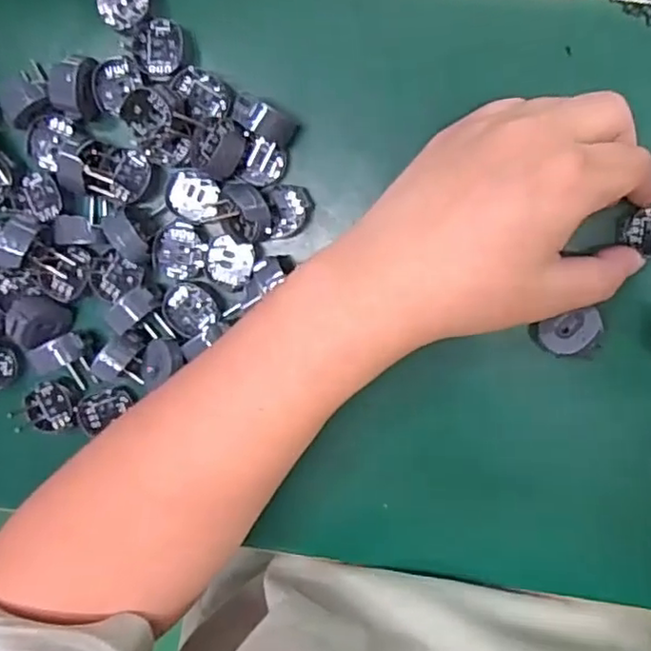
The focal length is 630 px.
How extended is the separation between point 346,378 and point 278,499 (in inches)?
3.55

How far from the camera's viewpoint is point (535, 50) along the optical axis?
11.44 inches

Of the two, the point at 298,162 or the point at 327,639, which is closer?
the point at 327,639

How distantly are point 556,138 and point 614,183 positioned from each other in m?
0.03

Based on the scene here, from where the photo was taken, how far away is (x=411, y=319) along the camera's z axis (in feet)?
0.81

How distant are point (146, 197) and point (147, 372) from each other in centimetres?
8.8

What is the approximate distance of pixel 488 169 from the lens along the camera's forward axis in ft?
0.79

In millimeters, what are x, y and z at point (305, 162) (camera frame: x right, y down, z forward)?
(-10, -81, 314)

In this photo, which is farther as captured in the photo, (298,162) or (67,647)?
(298,162)

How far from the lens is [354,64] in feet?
0.98

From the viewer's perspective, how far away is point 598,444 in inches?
12.78

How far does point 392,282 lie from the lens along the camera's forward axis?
24.6 cm

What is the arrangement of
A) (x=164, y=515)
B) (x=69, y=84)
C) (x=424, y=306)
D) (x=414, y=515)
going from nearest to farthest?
(x=424, y=306) → (x=164, y=515) → (x=69, y=84) → (x=414, y=515)

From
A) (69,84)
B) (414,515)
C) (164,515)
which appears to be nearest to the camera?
(164,515)

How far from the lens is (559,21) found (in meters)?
0.29

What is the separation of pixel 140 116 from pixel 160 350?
0.368ft

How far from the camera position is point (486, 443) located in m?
0.33

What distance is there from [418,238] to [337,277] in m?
0.04

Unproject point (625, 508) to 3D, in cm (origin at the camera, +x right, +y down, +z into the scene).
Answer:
(15.8, 9.6, 32.8)

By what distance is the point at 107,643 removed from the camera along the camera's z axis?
0.873 feet

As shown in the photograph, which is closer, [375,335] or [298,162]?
[375,335]

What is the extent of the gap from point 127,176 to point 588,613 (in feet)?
1.09

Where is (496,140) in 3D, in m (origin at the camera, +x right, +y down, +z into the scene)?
(0.068, -0.074, 0.247)
